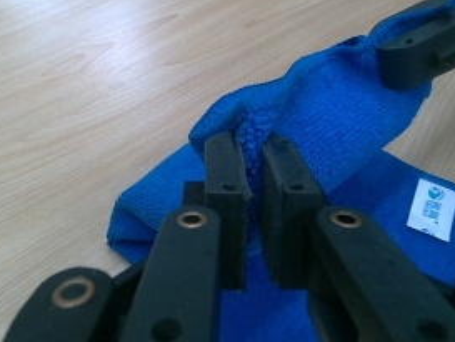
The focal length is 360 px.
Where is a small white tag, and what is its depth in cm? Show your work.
Location: (434, 209)
Edges: (413, 204), (453, 215)
Apparent size = sqrt((453 - 413)^2 + (215 - 204)^2) = 41 px
Actual size: about 2.2 cm
Depth = focal length * actual size / apparent size = 360 * 2.2 / 41 = 19.3 cm
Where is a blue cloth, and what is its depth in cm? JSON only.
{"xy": [322, 117], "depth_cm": 12.0}
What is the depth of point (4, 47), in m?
0.277
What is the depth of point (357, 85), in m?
0.139
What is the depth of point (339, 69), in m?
0.139
